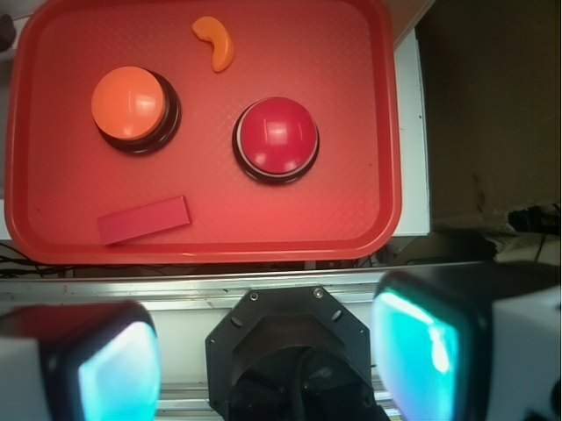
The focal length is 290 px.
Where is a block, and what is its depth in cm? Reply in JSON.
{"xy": [142, 220], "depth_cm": 28.0}
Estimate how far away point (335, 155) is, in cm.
29.4
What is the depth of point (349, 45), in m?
0.299
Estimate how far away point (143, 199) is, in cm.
28.8
